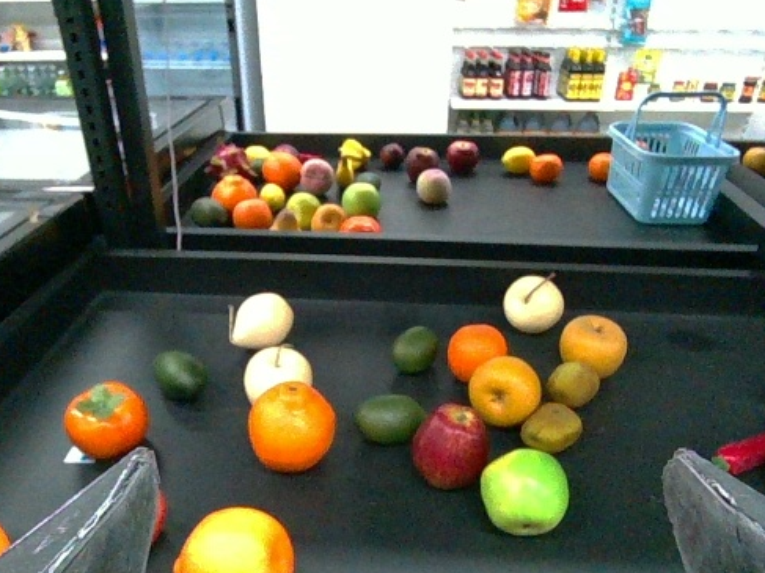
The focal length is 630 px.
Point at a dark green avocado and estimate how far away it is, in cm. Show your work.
Position in the image: (179, 374)
Endpoints: (154, 376), (208, 376)
Size in the image = 208 - 154 = 54 px
True size ≈ 6.7 cm
Depth = focal length × true size / size in the image = 630 × 6.7 / 54 = 78.2 cm
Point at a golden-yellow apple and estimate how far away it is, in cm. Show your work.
Position in the image: (503, 391)
Endpoints: (479, 365), (529, 415)
Size in the image = √((529 - 479)² + (415 - 365)²) = 71 px
True size ≈ 8.3 cm
Depth = focal length × true size / size in the image = 630 × 8.3 / 71 = 73.6 cm
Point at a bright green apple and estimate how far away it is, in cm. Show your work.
Position in the image: (527, 492)
Endpoints: (479, 492), (569, 492)
Size in the image = 569 - 479 = 90 px
True size ≈ 8.4 cm
Depth = focal length × true size / size in the image = 630 × 8.4 / 90 = 58.8 cm
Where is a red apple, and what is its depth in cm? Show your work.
Position in the image: (451, 446)
Endpoints: (450, 404), (450, 490)
Size in the image = 490 - 404 = 86 px
True size ≈ 9.1 cm
Depth = focal length × true size / size in the image = 630 × 9.1 / 86 = 66.7 cm
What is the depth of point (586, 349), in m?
0.839
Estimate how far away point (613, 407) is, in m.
0.800
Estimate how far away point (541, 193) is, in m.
1.608
